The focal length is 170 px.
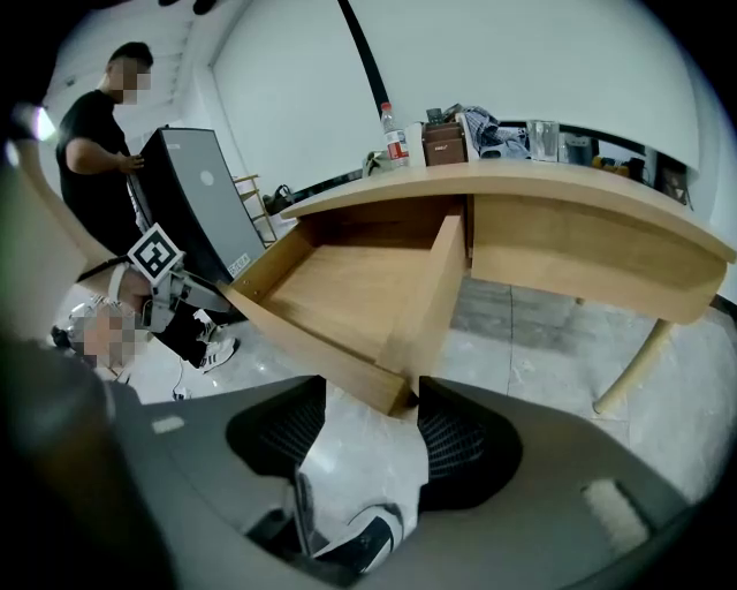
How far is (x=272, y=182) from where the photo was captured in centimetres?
143.6

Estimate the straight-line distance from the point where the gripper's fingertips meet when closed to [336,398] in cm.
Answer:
40.6

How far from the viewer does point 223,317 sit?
879 mm

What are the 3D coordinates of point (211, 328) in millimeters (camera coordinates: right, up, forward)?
(-1063, -249, 908)

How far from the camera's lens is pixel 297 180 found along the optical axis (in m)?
1.284

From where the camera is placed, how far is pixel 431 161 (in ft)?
1.136

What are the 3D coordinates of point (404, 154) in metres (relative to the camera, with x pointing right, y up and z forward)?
(0.111, 0.440, 0.466)

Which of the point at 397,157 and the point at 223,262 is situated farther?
the point at 223,262

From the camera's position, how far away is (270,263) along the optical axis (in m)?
0.328

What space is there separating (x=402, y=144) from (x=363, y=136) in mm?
618

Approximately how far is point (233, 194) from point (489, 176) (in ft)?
3.464

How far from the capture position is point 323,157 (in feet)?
3.410

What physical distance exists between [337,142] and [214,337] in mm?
1471

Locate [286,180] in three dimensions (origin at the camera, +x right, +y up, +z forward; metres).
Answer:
(-0.768, 1.023, 1.338)

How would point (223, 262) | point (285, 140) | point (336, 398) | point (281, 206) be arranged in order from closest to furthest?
point (336, 398), point (223, 262), point (285, 140), point (281, 206)

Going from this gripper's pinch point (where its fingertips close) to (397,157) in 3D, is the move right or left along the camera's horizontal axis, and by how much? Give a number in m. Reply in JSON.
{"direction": "right", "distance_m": 0.096}

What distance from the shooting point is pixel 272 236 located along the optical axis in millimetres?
1668

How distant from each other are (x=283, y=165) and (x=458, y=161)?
1551mm

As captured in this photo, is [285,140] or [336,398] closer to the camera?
[336,398]

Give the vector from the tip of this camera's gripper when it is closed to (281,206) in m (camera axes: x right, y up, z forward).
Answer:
(-0.829, 0.858, 1.333)

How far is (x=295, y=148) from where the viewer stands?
41.95 inches

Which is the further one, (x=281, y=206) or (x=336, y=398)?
(x=281, y=206)

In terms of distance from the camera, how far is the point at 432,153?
1.091 ft

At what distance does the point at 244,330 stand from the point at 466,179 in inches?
41.69

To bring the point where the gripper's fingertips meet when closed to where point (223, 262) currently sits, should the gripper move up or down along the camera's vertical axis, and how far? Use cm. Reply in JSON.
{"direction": "up", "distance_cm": 18.8}

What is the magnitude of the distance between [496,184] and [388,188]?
10.7 centimetres

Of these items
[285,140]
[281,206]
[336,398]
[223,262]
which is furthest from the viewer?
[281,206]
